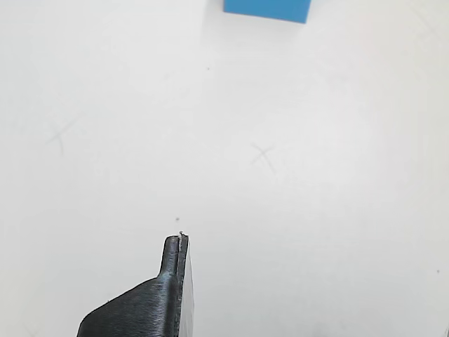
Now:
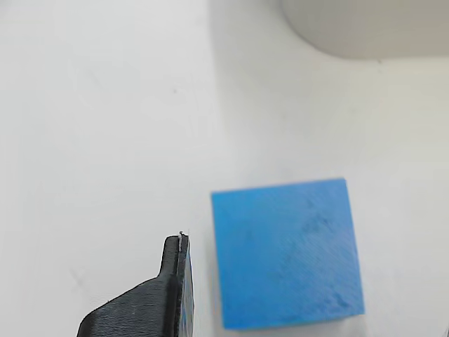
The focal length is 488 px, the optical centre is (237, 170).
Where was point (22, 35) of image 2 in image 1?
out of view
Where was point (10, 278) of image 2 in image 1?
out of view
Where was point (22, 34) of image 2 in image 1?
out of view
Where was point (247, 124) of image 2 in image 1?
out of view
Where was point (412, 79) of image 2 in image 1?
out of view
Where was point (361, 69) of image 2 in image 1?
out of view
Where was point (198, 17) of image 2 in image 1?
out of view
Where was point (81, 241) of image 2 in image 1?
out of view
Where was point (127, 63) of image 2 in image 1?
out of view
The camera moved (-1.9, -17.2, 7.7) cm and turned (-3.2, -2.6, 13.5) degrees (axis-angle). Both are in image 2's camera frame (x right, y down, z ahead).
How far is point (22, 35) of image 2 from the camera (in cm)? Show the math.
Same point in image 1: out of view, so can't triangulate
Depth by eye ≈ 25.0 cm
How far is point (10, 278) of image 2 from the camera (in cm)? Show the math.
Same point in image 1: out of view, so can't triangulate
Depth by eye ≈ 20.3 cm
